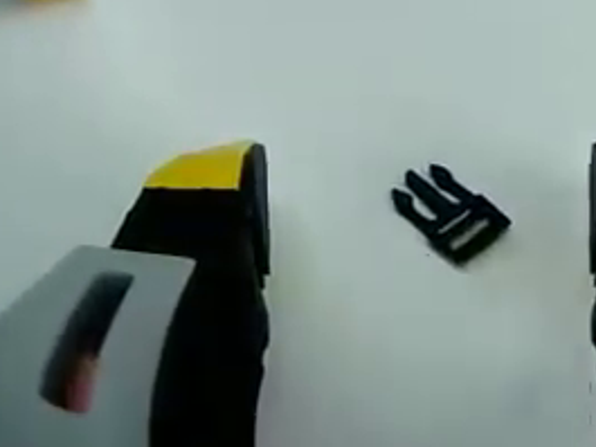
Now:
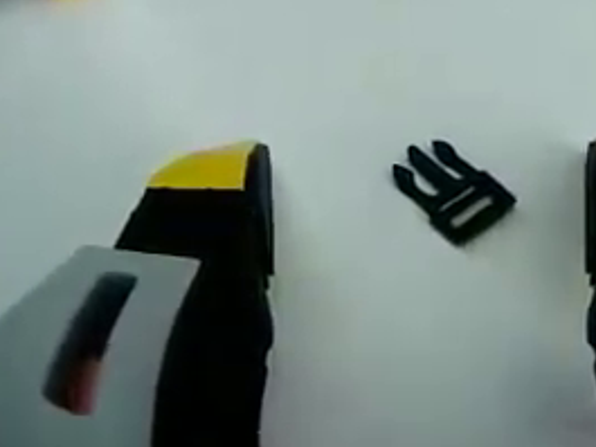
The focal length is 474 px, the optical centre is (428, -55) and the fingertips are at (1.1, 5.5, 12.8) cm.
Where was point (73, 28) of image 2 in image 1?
[53, 37]
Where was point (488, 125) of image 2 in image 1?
[484, 148]
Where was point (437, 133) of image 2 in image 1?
[433, 158]
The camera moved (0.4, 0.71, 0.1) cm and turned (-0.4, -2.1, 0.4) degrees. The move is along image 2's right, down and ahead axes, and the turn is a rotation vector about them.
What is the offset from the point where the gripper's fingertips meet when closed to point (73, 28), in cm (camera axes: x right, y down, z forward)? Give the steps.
Same point in image 1: (53, 37)
Lens distortion: too large to triangulate
Depth: about 17.8 cm
Right of the camera: about -17.1 cm
Down from the camera: about 4.0 cm
Offset = (right, down, depth) - fingertips = (-17.1, 4.0, 17.8) - (1.1, 5.5, 12.8) = (-18.2, -1.5, 5.0) cm
Between the fingers? no
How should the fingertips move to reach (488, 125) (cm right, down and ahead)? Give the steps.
Same point in image 1: (484, 148)
Lens distortion: too large to triangulate
Depth: about 13.6 cm
Right of the camera: about 1.8 cm
Down from the camera: about 5.5 cm
Offset = (right, down, depth) - fingertips = (1.8, 5.5, 13.6) - (1.1, 5.5, 12.8) = (0.7, 0.0, 0.8) cm
Between the fingers? maybe
